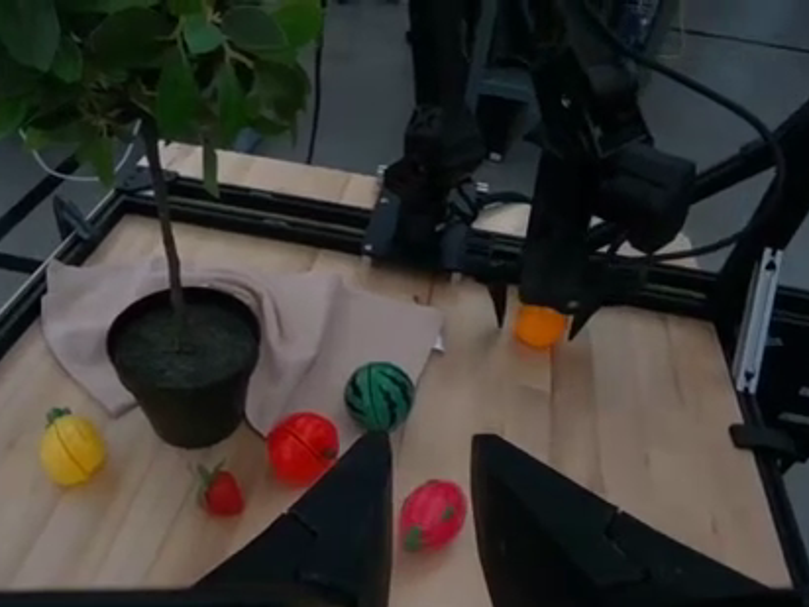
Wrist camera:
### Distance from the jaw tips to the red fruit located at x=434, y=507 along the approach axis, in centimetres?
31.9 cm forward.

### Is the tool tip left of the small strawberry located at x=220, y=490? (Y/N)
N

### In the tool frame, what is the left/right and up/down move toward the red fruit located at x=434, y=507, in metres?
Go 0.034 m to the right and 0.215 m down.

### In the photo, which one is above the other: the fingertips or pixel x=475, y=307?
In the photo, pixel x=475, y=307 is above the fingertips.

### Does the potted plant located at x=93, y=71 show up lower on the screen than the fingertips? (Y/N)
N.

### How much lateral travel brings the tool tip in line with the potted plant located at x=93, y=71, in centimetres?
Estimate: 13.8 cm to the left.

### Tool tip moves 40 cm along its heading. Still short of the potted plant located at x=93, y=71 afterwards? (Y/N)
N

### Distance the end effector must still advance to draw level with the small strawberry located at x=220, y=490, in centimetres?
Something like 33.8 cm.

